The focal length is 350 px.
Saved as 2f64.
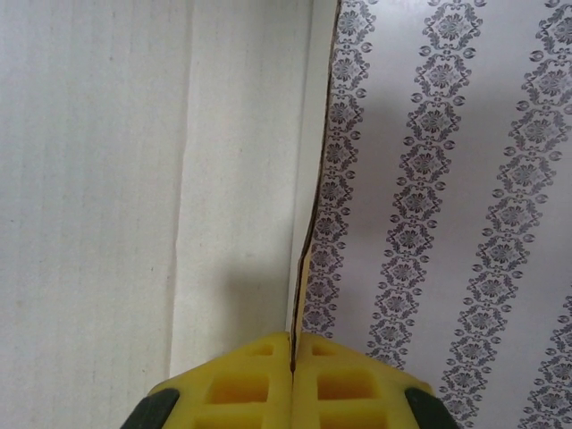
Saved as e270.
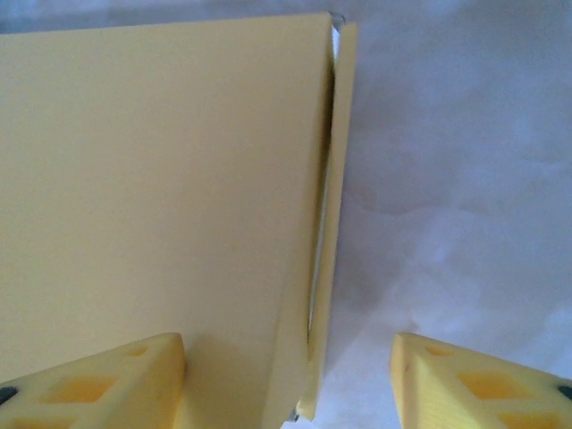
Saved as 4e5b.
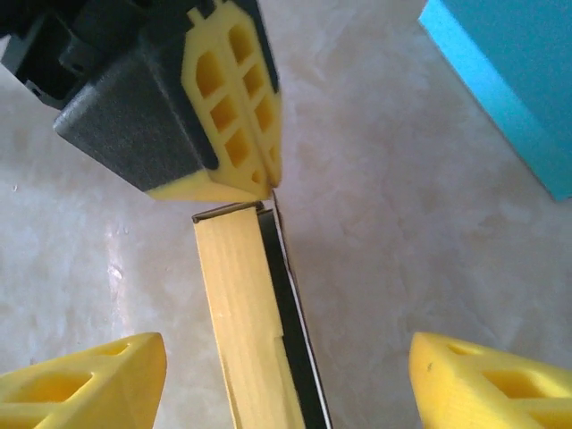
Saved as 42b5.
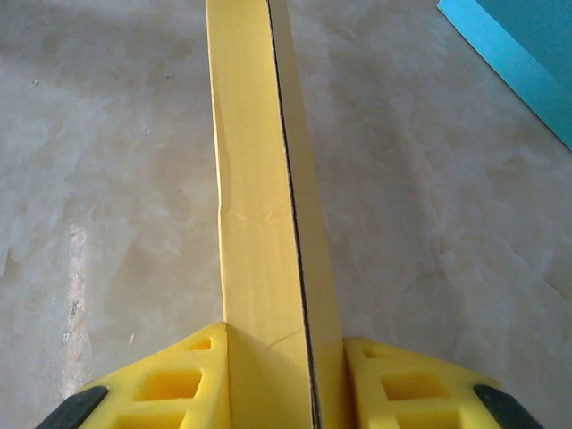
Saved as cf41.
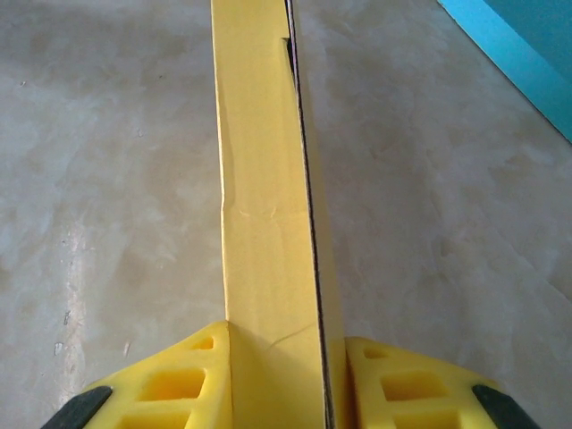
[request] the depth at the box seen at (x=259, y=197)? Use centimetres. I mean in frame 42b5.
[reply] That's 9.3 centimetres.
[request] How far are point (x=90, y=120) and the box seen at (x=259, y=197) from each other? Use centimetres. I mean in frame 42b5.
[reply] Around 24.1 centimetres.
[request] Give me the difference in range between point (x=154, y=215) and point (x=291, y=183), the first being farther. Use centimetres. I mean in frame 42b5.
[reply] Approximately 15.1 centimetres.
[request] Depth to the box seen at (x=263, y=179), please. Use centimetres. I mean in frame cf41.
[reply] About 9.3 centimetres from the camera.
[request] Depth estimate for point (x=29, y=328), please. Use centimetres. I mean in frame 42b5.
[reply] 20.8 centimetres from the camera.
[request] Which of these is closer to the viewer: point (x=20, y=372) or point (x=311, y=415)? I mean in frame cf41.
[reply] Point (x=311, y=415) is closer.
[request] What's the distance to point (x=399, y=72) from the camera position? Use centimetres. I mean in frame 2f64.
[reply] Estimated at 48.4 centimetres.
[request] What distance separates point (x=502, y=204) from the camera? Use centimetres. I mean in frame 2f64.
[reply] Point (x=502, y=204) sits about 50.2 centimetres away.
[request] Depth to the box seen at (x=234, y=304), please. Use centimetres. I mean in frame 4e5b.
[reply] 14.1 centimetres, roughly.
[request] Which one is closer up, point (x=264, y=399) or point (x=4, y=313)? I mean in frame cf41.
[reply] Point (x=264, y=399) is closer to the camera.
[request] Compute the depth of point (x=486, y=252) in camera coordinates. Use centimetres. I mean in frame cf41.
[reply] That's 24.5 centimetres.
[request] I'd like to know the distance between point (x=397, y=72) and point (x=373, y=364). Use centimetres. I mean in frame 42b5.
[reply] Around 30.5 centimetres.
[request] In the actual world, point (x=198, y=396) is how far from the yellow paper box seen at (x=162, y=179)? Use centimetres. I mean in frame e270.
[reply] Straight line: 6.4 centimetres.
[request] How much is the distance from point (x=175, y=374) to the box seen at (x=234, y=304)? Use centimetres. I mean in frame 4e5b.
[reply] I get 16.2 centimetres.
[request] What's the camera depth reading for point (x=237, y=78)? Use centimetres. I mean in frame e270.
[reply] Somewhere near 11.3 centimetres.
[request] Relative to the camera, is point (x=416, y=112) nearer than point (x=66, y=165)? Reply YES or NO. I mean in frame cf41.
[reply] NO.
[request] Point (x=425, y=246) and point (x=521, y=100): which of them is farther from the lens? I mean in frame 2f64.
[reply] That would be point (x=425, y=246).
